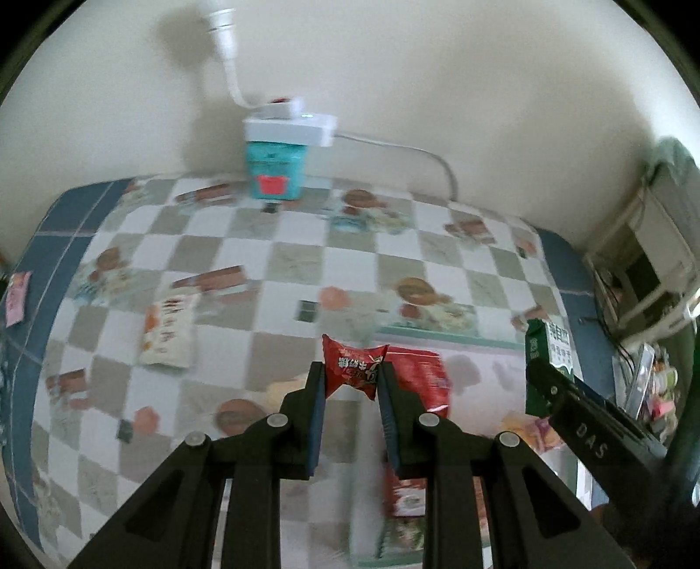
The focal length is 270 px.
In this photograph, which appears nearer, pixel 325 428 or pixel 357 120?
pixel 325 428

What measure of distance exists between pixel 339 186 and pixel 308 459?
1.339 ft

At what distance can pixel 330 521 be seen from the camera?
0.18 metres

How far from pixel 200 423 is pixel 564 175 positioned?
0.69 m

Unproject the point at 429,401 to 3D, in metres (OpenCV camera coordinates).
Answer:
(0.070, 0.087, 0.215)

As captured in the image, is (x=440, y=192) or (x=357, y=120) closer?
(x=357, y=120)

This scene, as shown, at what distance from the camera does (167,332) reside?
22.5cm

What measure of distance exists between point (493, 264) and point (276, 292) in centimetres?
32.5

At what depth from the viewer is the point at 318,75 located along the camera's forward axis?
0.26 metres

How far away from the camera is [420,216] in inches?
15.76

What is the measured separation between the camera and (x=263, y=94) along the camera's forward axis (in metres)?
0.28

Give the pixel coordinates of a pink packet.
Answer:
(18, 298)

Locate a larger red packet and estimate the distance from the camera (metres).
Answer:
[420, 381], 0.224 metres

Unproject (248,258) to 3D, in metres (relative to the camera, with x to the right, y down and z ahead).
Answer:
(-0.121, -0.051, 0.306)

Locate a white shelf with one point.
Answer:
(656, 263)

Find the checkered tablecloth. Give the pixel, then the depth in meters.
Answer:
(280, 263), 0.311 meters

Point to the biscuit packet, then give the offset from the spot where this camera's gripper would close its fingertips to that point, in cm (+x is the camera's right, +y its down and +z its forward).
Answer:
[549,350], offset (14.1, 0.0, 1.8)

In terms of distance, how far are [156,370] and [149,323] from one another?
0.05 m

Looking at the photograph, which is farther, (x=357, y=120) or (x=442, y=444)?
(x=357, y=120)

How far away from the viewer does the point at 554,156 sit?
332 mm

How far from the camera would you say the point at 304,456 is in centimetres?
6.5

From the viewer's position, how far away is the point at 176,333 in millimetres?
227

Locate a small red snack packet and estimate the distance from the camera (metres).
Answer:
(355, 367), 0.125 metres
